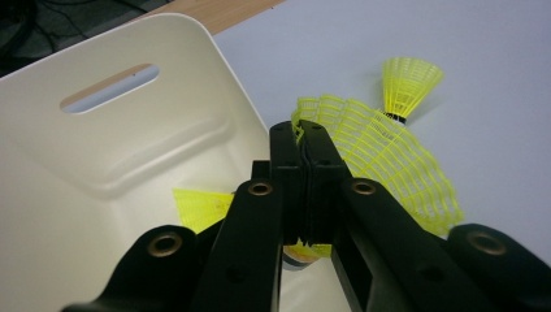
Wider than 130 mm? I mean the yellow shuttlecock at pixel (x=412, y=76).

no

